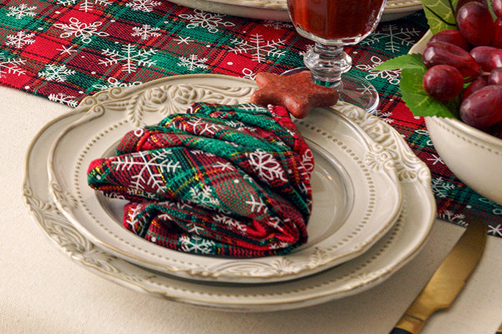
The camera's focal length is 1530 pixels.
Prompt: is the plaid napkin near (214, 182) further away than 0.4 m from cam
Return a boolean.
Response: True

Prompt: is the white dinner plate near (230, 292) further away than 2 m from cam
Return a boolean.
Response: False

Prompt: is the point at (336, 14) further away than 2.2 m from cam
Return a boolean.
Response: False

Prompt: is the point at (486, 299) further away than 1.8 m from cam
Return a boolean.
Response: False

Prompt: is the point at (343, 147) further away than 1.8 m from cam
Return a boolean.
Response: False

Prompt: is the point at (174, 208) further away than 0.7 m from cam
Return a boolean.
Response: True

